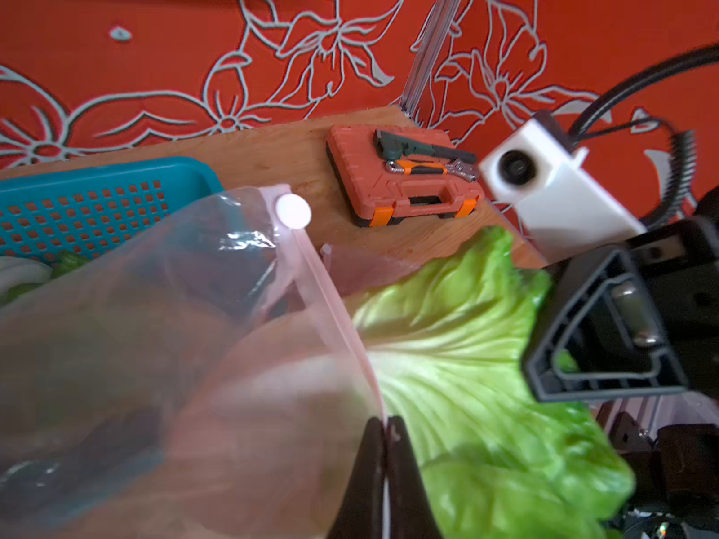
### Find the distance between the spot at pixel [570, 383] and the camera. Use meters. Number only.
0.114

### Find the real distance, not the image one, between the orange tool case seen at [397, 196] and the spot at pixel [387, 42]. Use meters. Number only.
0.359

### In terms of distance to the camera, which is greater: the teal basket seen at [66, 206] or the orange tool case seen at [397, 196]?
orange tool case

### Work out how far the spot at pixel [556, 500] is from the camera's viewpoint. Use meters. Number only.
0.101

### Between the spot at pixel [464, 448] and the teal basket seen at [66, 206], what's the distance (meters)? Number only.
0.393

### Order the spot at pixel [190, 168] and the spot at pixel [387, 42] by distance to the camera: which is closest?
spot at pixel [190, 168]

